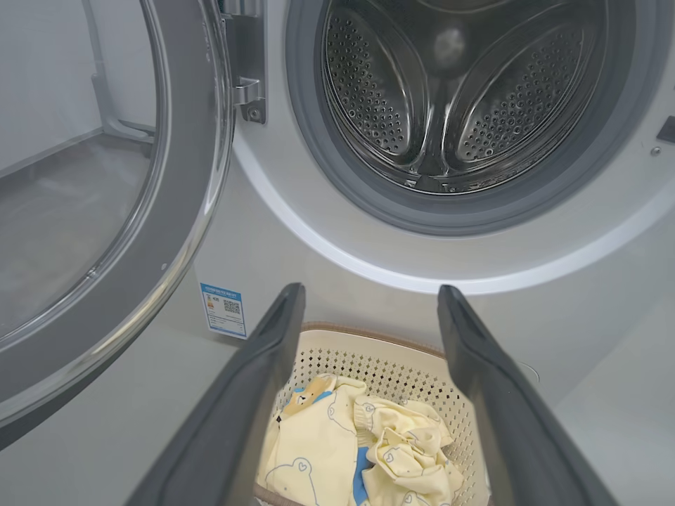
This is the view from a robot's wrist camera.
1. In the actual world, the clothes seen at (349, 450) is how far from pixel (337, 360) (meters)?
0.123 m
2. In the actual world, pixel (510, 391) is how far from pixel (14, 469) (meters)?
0.631 m
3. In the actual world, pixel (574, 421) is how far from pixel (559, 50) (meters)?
0.585 m
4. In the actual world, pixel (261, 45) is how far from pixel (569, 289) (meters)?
0.426 m
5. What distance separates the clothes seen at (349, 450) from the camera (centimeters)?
43.5 cm
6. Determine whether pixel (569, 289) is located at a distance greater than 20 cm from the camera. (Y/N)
Y
